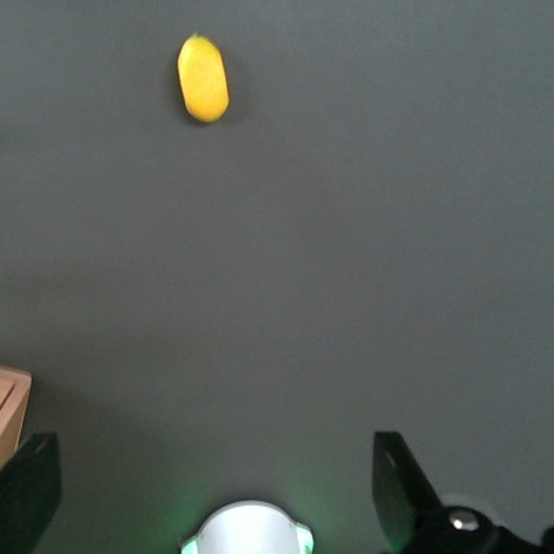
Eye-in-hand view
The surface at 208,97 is 4.1 cm above the tabletop.
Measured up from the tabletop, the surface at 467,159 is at 0.0 cm.
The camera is 60.1 cm above the tabletop.
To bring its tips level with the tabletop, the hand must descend 46.6 cm.
